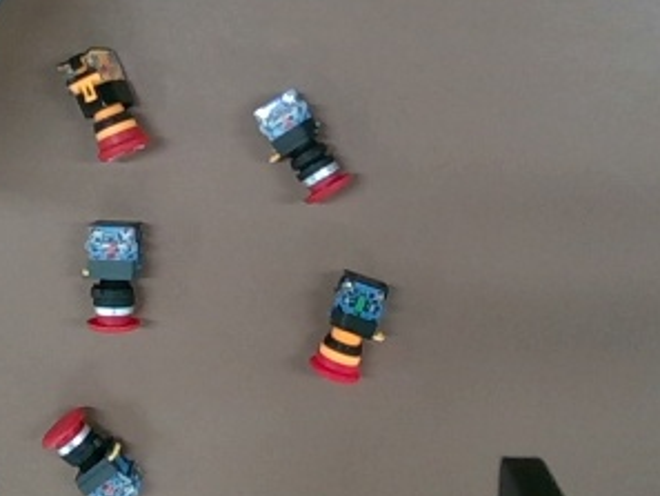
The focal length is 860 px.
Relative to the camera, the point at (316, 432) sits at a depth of 667 millimeters.
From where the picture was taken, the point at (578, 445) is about 673 millimeters away.
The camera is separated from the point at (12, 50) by 604 millimeters.
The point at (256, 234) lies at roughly 634 millimeters from the camera.
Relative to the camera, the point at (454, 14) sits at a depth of 606 millimeters.
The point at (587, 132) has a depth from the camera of 625 millimeters.
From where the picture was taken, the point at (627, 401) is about 666 millimeters away.
